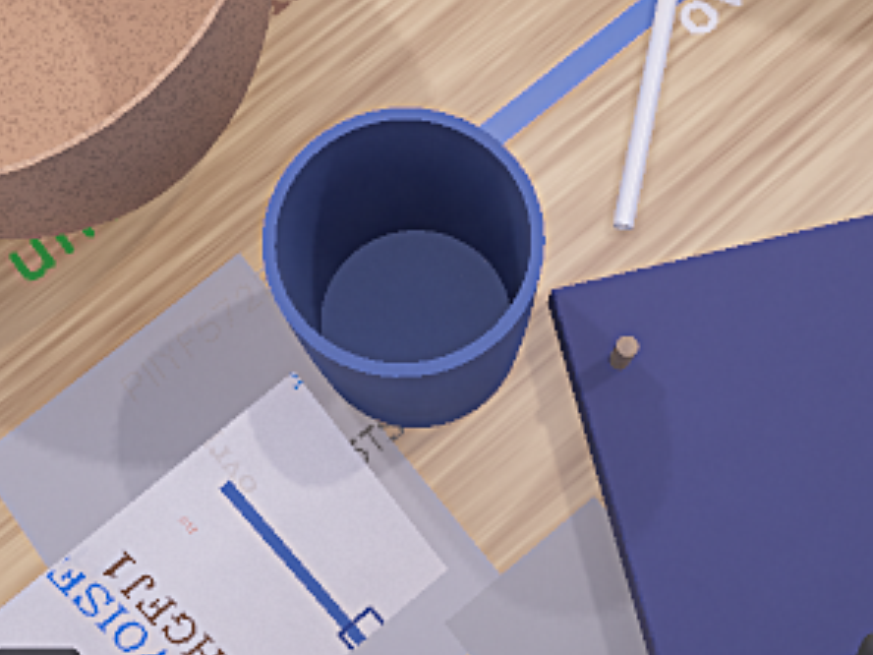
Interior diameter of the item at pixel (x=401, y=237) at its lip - 5 cm
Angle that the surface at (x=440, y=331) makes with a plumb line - 90°
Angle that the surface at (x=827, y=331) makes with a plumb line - 90°
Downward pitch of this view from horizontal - 77°
